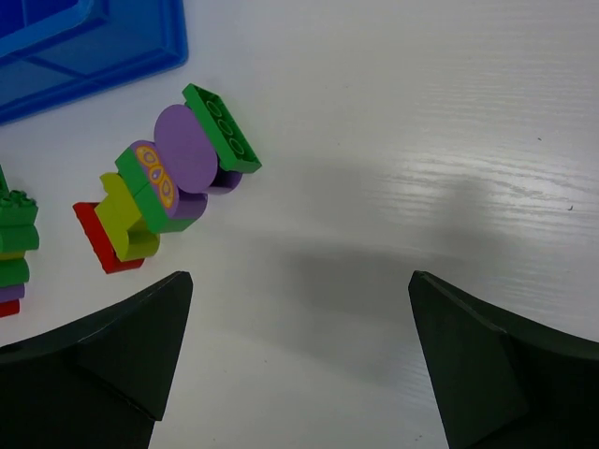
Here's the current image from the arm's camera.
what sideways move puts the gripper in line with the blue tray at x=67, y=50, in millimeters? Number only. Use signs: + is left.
153

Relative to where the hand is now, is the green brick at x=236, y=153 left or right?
left

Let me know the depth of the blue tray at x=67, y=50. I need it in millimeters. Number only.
241

